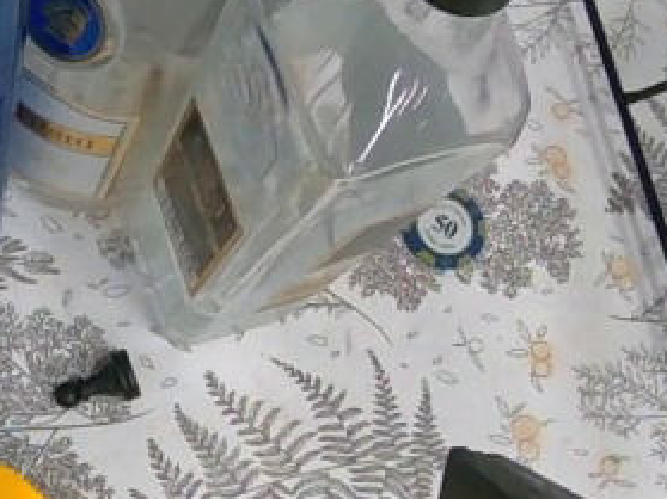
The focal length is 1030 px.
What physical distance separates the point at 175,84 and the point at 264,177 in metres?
0.07

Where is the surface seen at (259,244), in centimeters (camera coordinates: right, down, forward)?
(-2.2, -0.1, 29.7)

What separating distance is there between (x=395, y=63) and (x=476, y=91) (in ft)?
0.07

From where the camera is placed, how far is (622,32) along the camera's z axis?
1.802ft

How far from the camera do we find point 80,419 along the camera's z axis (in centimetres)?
39.4

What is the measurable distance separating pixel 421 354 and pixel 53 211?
0.17 metres

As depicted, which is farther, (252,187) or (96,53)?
(96,53)

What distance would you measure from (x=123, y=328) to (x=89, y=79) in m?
0.13

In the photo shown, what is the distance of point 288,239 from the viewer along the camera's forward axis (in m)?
0.29

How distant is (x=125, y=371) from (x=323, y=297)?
0.10 m

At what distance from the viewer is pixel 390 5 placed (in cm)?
23.2

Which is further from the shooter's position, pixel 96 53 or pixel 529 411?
pixel 529 411

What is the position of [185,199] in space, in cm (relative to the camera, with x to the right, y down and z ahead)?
(-4.9, -1.6, 33.4)

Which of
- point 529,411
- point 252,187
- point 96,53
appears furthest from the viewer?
point 529,411

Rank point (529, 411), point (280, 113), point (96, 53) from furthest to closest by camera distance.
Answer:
1. point (529, 411)
2. point (96, 53)
3. point (280, 113)

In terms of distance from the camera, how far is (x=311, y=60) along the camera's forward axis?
24.7cm

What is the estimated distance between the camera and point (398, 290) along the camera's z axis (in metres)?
0.46

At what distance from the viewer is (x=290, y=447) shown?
16.58 inches

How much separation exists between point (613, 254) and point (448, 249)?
0.09 m

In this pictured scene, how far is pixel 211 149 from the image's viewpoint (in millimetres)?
301

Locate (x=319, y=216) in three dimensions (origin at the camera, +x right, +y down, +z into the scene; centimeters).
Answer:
(-0.5, -0.8, 27.5)

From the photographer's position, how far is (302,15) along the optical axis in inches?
9.72
